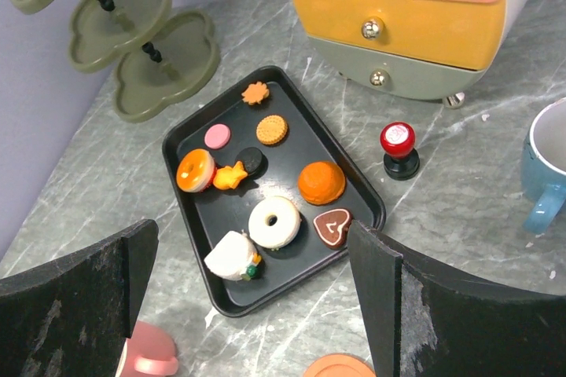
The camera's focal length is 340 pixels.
**If this photo were rotated a quarter turn clockwise, which part would the blue cup @ x=556, y=173 end up in, bottom or top?**
bottom

**If someone meant to list the blue cup @ x=556, y=173 and the orange cookie @ x=271, y=129 from right to left but mistakenly went left to right, which would they name first, the orange cookie @ x=271, y=129 or the blue cup @ x=556, y=173?**
the orange cookie

**In a depth map coloured red for near and blue for far, would the orange cookie @ x=271, y=129 be bluer than the blue cup @ x=556, y=173?**
yes

